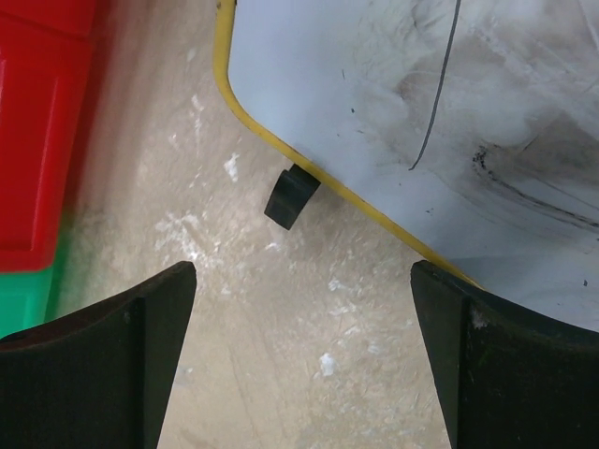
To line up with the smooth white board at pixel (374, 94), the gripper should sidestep right.
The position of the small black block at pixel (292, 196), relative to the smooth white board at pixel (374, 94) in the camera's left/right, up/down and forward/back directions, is 1.3 inches to the left, 1.5 inches down and 0.7 inches forward.
